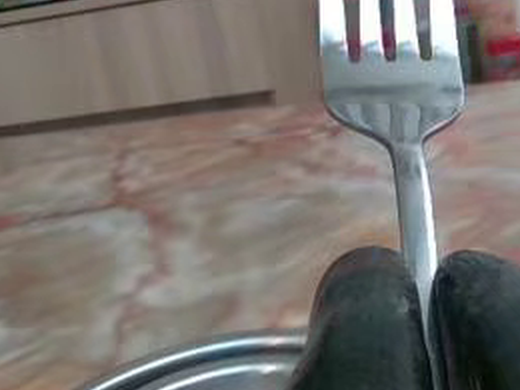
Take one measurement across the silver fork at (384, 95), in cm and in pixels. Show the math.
Actual size ≈ 2.1 cm
Endpoints: (327, 100), (462, 89)
Size in the image = √((462 - 327)² + (100 - 89)²) = 135 px
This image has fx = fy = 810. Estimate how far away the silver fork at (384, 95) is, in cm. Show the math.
Depth = focal length × actual size / size in the image = 810 × 2.1 / 135 = 12.6 cm
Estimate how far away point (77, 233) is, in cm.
63.0
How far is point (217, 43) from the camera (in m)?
1.054
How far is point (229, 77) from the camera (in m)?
1.070
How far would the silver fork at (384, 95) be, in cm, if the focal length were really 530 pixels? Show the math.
Depth = focal length × actual size / size in the image = 530 × 2.1 / 135 = 8.2 cm
